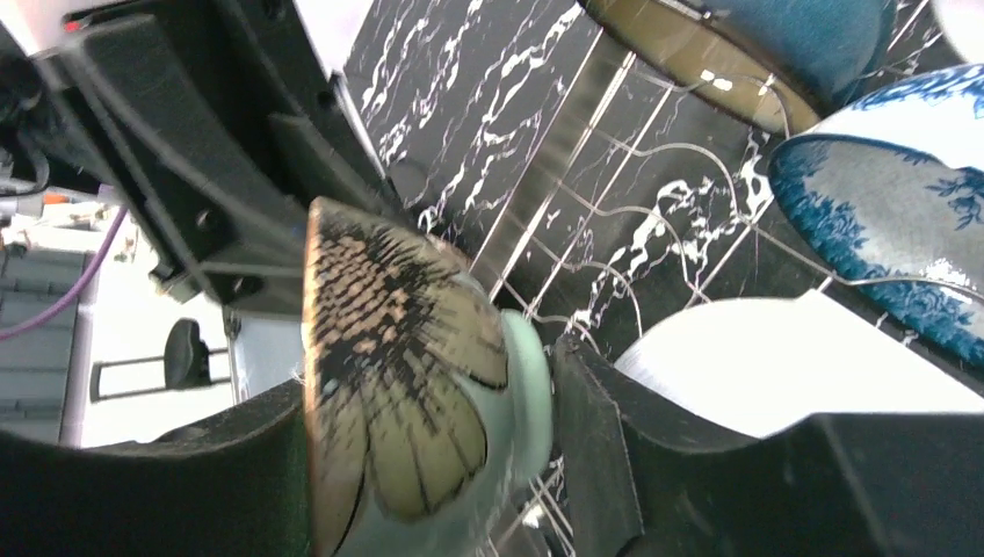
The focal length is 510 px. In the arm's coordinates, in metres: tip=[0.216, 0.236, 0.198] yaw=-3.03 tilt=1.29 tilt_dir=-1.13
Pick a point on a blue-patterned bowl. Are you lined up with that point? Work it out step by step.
Blue-patterned bowl: at (876, 179)
Where the gripper would land if it went straight down: (733, 375)
Gap right in the image: about 0.088 m
Gap up in the image: about 0.058 m
Image right, in the arm's axes = (cos(yaw), sin(yaw)) = (cos(-3.03), sin(-3.03)) = (-0.994, -0.111)
Image up, in the arm's axes = (-sin(yaw), cos(yaw)) = (0.111, -0.994)
Move = gap right * image right + gap up * image up = 0.088 * (-0.994, -0.111) + 0.058 * (0.111, -0.994) = (-0.081, -0.067) m
Goal = tip + move = (0.216, 0.236) + (-0.081, -0.067) = (0.135, 0.169) m
Distance to move = sqrt((-0.081)^2 + (-0.067)^2) = 0.105 m
Lined up (within 0.02 m)? 0.105 >= 0.02, so no
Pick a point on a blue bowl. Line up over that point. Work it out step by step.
Blue bowl: at (804, 45)
Where the gripper would land if it went straight down: (733, 375)
Gap right in the image: about 0.085 m
Gap up in the image: about 0.086 m
Image right, in the arm's axes = (cos(yaw), sin(yaw)) = (cos(-3.03), sin(-3.03)) = (-0.994, -0.111)
Image up, in the arm's axes = (-sin(yaw), cos(yaw)) = (0.111, -0.994)
Move = gap right * image right + gap up * image up = 0.085 * (-0.994, -0.111) + 0.086 * (0.111, -0.994) = (-0.075, -0.095) m
Goal = tip + move = (0.216, 0.236) + (-0.075, -0.095) = (0.141, 0.141) m
Distance to move = sqrt((-0.075)^2 + (-0.095)^2) = 0.121 m
Lined up before the move (within 0.02 m)? 0.121 >= 0.02, so no
